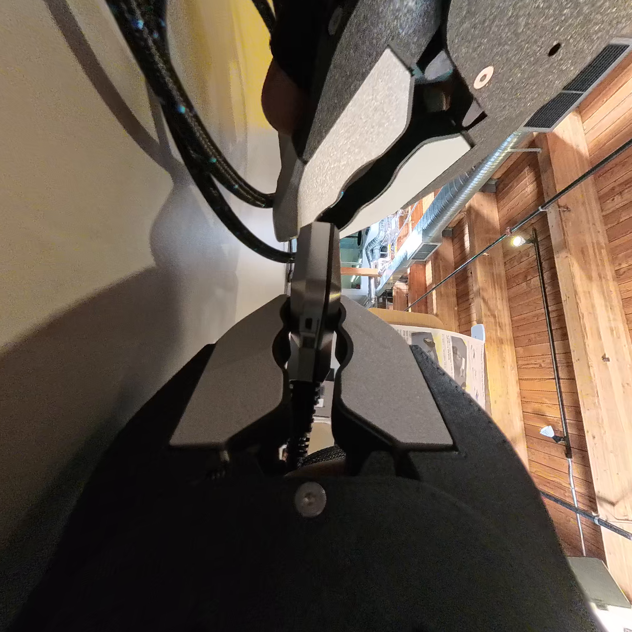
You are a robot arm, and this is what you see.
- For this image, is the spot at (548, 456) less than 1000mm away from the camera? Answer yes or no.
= No
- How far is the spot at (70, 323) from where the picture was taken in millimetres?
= 63
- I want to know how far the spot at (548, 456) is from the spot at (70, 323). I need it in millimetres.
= 4006
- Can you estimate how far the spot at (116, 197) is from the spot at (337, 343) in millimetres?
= 85
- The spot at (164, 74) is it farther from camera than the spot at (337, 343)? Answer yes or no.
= No
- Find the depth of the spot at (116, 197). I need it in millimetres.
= 75
